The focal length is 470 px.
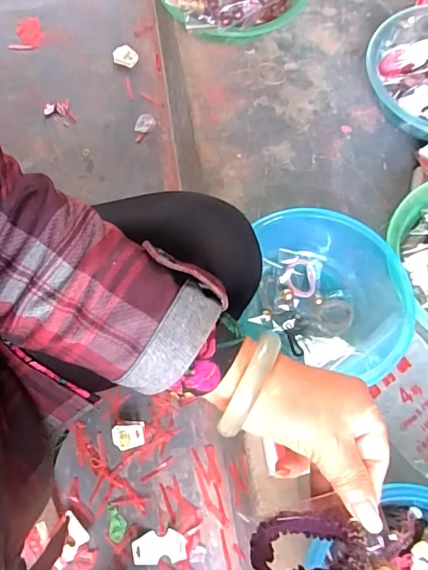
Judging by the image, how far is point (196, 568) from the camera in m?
0.69

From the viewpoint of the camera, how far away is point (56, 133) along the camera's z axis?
892 mm

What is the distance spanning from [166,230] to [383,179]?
0.47 m

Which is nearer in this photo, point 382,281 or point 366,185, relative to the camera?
point 382,281

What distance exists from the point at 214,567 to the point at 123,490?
0.549ft

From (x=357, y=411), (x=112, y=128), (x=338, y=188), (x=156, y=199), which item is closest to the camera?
(x=357, y=411)

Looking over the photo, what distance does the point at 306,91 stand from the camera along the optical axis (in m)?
0.76

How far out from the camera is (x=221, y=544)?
71.0 cm

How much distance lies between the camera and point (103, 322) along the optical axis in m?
0.29

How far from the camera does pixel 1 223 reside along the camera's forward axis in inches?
10.82

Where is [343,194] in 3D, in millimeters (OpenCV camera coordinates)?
(176, -131, 712)

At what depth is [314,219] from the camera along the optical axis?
1.997 feet

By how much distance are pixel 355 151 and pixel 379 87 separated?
0.10m

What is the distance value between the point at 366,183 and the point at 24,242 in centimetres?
56.7

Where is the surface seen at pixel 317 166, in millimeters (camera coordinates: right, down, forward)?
(143, -175, 722)

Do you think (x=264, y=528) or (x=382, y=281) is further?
(x=382, y=281)

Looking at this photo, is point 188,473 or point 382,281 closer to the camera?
point 382,281

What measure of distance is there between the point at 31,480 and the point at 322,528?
211mm

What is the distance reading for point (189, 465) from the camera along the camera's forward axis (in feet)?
2.41

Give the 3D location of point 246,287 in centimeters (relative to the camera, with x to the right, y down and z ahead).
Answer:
(2.3, 0.2, 40.6)

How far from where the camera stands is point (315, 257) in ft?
2.15

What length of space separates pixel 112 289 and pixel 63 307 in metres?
0.03

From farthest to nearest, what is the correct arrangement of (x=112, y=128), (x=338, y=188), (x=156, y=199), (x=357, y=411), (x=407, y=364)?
1. (x=112, y=128)
2. (x=338, y=188)
3. (x=407, y=364)
4. (x=156, y=199)
5. (x=357, y=411)
